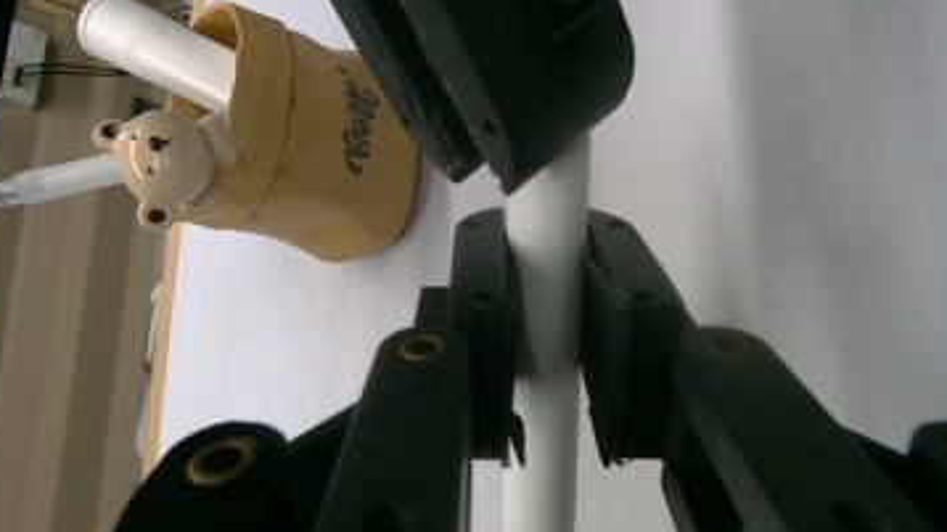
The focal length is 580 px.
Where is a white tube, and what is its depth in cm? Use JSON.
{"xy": [160, 43], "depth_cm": 19.4}
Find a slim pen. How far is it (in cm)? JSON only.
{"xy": [43, 186], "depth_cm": 19.6}
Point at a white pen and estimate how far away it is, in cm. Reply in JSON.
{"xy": [548, 236], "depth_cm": 8.6}
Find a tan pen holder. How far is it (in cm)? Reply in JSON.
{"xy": [318, 160], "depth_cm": 19.4}
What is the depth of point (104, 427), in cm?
125.2
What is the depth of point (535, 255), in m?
0.088
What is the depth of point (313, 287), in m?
0.274
